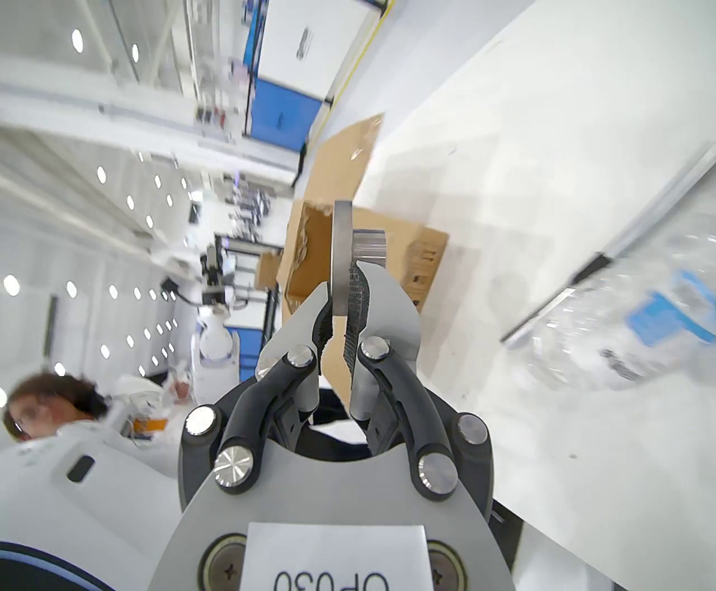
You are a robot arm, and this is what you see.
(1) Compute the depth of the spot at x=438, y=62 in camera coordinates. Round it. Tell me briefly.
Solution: Its depth is about 1.5m.
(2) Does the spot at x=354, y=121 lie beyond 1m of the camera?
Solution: Yes
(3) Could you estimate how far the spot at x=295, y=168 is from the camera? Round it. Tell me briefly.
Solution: Depth: 4.7m.
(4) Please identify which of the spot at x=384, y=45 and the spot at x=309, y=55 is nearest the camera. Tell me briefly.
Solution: That's the spot at x=384, y=45.
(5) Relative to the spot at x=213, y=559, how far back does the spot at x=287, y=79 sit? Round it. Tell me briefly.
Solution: Estimated 3.2m.
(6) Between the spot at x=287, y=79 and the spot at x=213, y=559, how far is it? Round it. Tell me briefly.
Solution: Straight line: 4.2m.
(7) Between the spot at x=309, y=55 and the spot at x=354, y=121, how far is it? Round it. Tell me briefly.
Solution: roughly 1.1m
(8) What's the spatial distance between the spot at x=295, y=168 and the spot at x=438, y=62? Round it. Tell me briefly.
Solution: Roughly 3.6m in a straight line.
